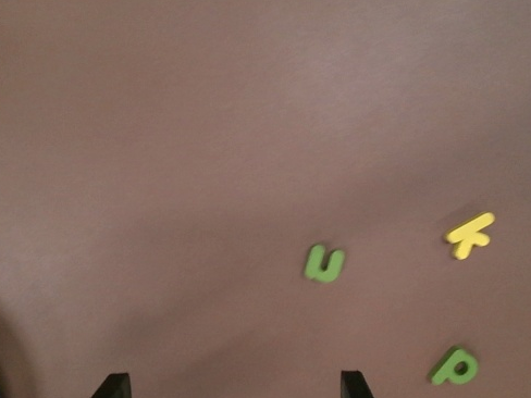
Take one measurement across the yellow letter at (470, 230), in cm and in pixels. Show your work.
Physical size ≈ 2.2 cm
Edges: (465, 221), (480, 247)
Size in pixels = √((480 - 465)² + (247 - 221)²) = 30 px
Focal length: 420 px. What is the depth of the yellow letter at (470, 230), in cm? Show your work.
Depth = focal length × physical size / size in pixels = 420 × 2.2 / 30 = 30.8 cm
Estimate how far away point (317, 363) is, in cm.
31.5
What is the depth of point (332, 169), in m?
0.294
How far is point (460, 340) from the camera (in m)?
0.313
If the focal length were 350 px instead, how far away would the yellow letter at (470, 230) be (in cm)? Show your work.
Depth = focal length × physical size / size in pixels = 350 × 2.2 / 30 = 25.7 cm
